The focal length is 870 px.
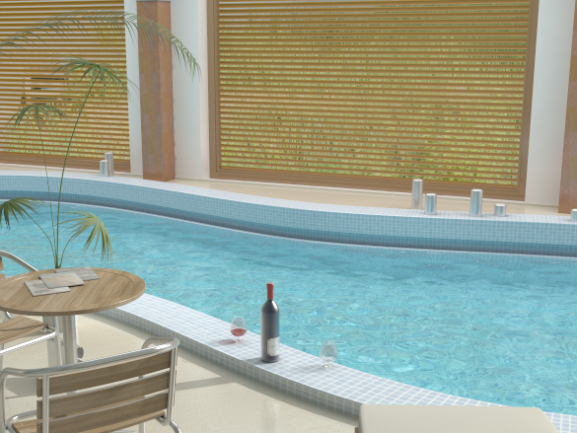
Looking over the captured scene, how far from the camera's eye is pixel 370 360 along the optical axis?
5.70 meters

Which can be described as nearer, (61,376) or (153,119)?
(61,376)

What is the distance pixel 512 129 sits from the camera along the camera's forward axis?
990 cm

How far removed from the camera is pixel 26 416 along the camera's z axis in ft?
11.3

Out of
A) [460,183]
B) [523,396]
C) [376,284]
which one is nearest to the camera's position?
[523,396]

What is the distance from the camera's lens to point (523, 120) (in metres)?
9.63

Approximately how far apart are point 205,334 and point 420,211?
13.5ft

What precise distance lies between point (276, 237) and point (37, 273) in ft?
16.9

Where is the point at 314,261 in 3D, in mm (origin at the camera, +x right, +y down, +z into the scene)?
(238, 426, 8173)

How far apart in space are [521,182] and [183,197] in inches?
147

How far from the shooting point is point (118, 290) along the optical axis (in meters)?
3.85

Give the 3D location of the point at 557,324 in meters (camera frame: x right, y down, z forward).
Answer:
(1.97, 0.80, 6.43)

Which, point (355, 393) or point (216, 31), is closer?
point (355, 393)

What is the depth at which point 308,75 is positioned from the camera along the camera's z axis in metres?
10.7

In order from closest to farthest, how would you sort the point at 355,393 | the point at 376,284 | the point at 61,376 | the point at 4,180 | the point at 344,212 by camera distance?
the point at 61,376 < the point at 355,393 < the point at 376,284 < the point at 344,212 < the point at 4,180

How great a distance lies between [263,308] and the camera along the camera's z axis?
4.70 metres

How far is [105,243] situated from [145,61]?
19.4 ft

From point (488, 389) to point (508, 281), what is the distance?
2.44 meters

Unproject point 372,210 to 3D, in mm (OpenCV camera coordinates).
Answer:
(841, -57, 8843)

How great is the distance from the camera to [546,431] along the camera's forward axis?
10.3 feet

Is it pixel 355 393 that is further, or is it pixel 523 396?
pixel 523 396

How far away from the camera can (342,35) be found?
10513 millimetres

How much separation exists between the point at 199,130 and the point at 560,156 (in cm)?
430
